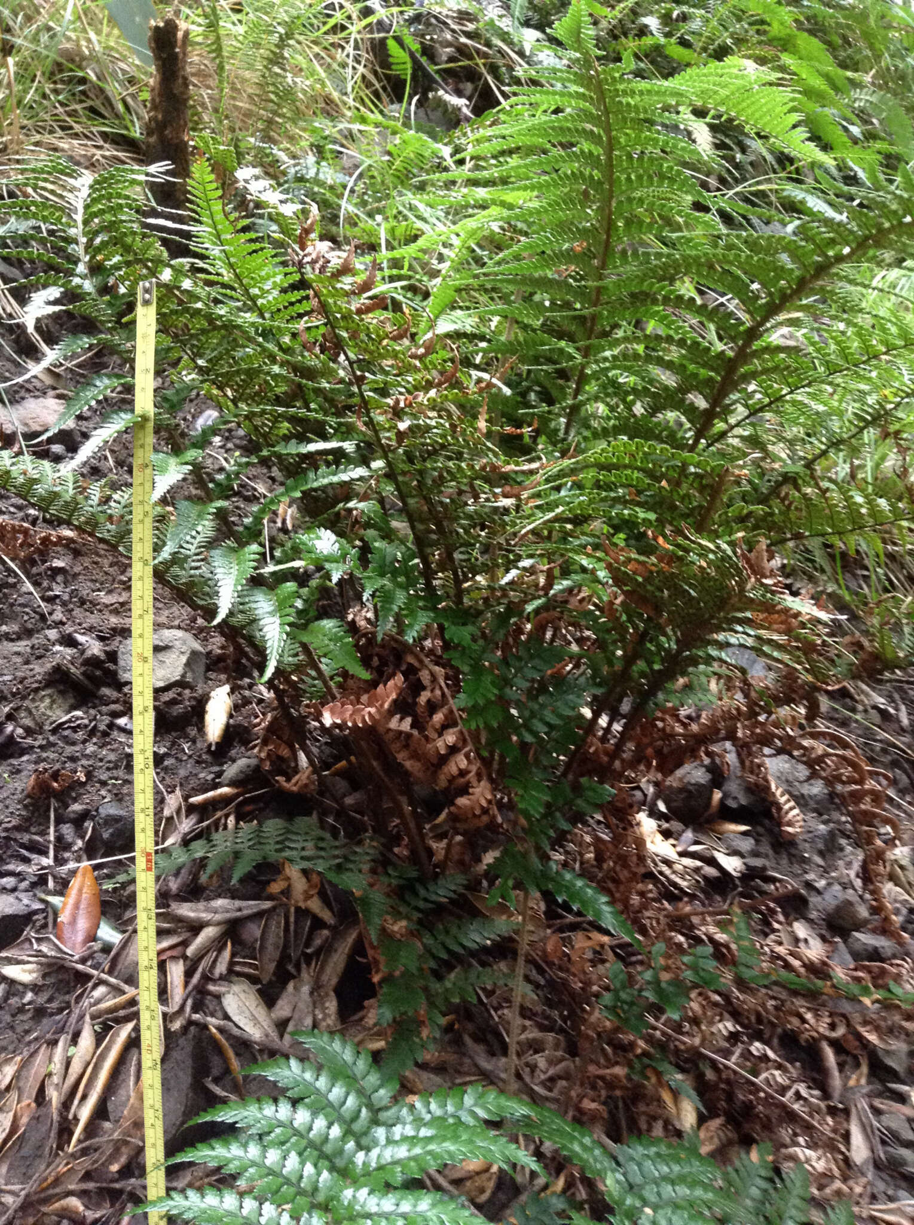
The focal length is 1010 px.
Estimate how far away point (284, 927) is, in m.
0.78
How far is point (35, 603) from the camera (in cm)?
91.4
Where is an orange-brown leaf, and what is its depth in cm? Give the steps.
Location: (80, 911)
Edges: (73, 952), (87, 864)
Apparent size = √((87 - 73)² + (952 - 864)²) = 89 px
True size ≈ 6.6 cm
Distance = focal length × true size / apparent size = 1010 × 6.6 / 89 = 74.9 cm
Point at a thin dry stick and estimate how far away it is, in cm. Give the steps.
Location: (516, 995)
Edges: (509, 1093), (526, 889)
Apparent size = √((526 - 509)² + (1093 - 889)²) = 205 px
True size ≈ 14.1 cm
Distance = focal length × true size / apparent size = 1010 × 14.1 / 205 = 69.5 cm
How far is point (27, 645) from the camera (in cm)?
88.6
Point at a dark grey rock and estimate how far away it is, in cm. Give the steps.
Location: (183, 1084)
Edges: (170, 1154), (191, 1027)
Apparent size = √((191 - 170)² + (1154 - 1027)²) = 129 px
True size ≈ 8.8 cm
Distance = focal length × true size / apparent size = 1010 × 8.8 / 129 = 68.9 cm
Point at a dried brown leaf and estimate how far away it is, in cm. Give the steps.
Location: (100, 1076)
Edges: (70, 1148), (125, 1022)
Apparent size = √((125 - 70)² + (1148 - 1022)²) = 137 px
True size ≈ 9.4 cm
Distance = focal length × true size / apparent size = 1010 × 9.4 / 137 = 69.3 cm
